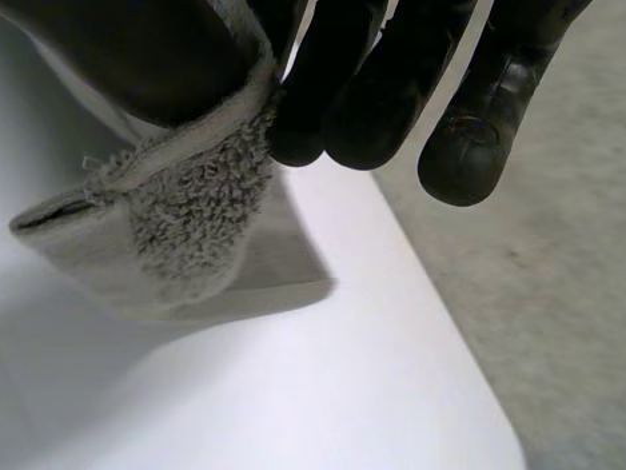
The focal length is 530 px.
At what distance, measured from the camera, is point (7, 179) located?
0.888ft

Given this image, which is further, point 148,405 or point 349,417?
point 349,417

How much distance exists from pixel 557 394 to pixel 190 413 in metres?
0.522

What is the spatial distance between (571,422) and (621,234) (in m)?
0.238

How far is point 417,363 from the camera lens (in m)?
0.549

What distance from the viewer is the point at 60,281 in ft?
0.882

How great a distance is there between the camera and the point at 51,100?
322mm

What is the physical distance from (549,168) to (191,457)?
510mm

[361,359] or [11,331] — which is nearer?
[11,331]

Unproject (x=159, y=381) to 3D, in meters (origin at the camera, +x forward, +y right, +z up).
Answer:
(0.291, -0.085, -0.081)

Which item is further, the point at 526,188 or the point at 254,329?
the point at 526,188

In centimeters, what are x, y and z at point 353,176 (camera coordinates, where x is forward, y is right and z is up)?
(65.9, 5.0, 7.3)

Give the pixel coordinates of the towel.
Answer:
[192,207]

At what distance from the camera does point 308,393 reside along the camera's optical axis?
38.7 centimetres

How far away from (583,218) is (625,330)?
13.5cm

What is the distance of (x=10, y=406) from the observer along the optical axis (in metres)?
0.223

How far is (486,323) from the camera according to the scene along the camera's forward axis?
0.680 m

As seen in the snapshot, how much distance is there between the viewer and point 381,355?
0.496 m
